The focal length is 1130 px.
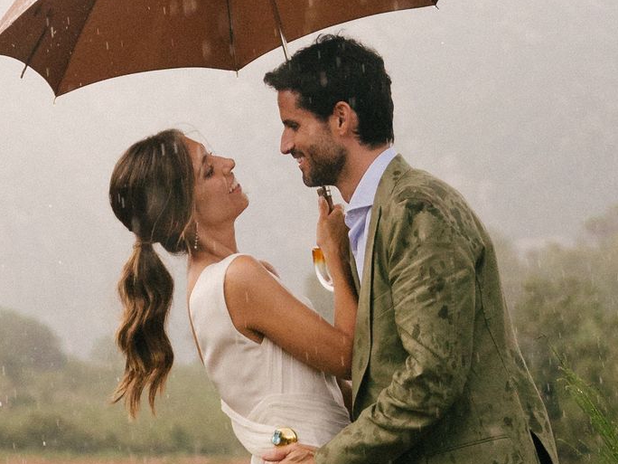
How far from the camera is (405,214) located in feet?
7.30

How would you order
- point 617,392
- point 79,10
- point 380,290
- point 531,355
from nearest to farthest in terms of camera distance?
point 380,290 < point 79,10 < point 617,392 < point 531,355

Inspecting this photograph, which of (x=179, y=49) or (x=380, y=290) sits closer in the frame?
(x=380, y=290)

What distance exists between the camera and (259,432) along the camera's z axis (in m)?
2.49

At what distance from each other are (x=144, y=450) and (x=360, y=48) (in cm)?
1756

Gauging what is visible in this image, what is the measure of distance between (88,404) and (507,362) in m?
21.7

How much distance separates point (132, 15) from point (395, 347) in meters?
1.25

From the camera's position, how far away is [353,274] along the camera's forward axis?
260 cm

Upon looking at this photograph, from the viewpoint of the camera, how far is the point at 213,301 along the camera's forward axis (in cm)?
246

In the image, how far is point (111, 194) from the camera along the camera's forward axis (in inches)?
104

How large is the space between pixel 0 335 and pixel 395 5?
2800 cm

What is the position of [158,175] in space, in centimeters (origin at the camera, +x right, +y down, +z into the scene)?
(-34, -13, 258)

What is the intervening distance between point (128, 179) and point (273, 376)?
555 mm

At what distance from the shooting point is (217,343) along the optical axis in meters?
2.49

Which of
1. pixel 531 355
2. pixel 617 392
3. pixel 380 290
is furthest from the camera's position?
pixel 531 355

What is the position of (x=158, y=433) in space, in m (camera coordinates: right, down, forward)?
(-2.70, 3.62, 20.12)

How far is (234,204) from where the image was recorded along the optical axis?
2.65 m

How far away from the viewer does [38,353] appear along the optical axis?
29.8 metres

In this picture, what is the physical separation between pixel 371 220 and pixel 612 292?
32154 millimetres

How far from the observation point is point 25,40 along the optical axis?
116 inches

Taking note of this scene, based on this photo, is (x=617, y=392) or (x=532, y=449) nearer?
(x=532, y=449)

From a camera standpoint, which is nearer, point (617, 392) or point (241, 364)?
point (241, 364)

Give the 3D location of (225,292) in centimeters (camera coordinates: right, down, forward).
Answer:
(-18, 13, 245)
